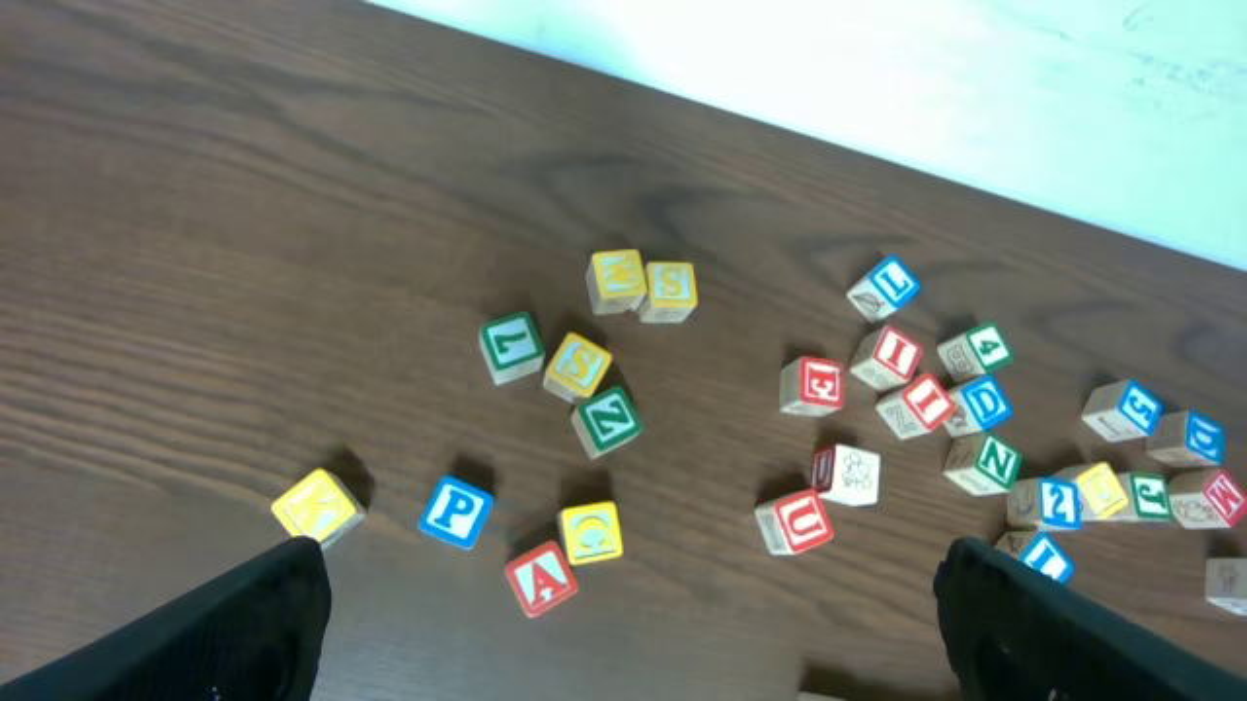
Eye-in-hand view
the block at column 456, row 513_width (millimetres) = 31
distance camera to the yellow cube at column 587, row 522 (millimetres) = 343
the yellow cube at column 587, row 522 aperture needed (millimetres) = 30
